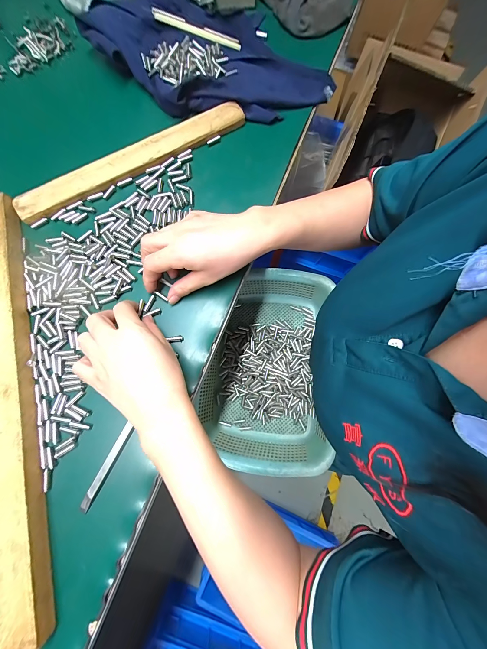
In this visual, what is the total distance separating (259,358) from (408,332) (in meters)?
0.266

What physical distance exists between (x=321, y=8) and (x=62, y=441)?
0.704 meters

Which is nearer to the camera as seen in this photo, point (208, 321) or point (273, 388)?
point (208, 321)

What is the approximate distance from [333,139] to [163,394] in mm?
805

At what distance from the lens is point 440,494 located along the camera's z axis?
15.6cm

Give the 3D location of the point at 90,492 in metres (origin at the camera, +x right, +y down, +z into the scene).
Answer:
(-0.149, 0.165, 0.246)

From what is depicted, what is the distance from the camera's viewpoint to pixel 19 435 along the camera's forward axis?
0.240 metres

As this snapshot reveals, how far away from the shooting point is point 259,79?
35.7 centimetres

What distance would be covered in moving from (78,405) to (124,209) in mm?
242

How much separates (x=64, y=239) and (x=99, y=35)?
0.951 ft

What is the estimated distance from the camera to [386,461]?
0.191 metres

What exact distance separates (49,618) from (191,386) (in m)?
0.226

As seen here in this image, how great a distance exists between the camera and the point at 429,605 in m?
0.153

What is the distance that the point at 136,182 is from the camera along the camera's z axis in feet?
1.070

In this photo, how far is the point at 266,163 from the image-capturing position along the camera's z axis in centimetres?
34.8

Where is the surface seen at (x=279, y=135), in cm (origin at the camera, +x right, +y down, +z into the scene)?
(5.3, -27.2, 35.7)

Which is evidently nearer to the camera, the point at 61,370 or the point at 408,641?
the point at 408,641

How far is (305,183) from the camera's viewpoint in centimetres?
56.3

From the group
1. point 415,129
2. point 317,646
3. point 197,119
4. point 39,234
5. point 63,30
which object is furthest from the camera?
point 415,129

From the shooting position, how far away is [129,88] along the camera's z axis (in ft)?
1.256

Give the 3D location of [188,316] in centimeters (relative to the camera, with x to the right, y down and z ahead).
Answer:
(-6.4, -0.9, 29.5)

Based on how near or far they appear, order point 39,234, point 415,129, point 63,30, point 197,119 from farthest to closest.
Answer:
point 415,129
point 63,30
point 197,119
point 39,234

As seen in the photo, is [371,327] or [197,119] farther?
[197,119]
